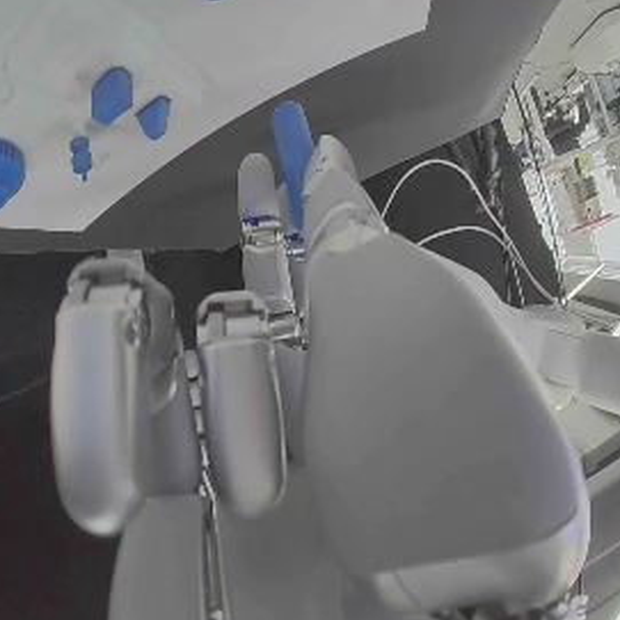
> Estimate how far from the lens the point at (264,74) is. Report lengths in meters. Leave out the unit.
0.205
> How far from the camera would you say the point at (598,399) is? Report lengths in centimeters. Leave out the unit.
28.8
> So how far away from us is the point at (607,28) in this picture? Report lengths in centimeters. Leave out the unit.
133.2
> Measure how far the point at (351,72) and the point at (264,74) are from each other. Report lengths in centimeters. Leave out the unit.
8.9
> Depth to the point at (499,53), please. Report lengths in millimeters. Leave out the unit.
271
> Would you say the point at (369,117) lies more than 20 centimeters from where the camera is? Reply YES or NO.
YES
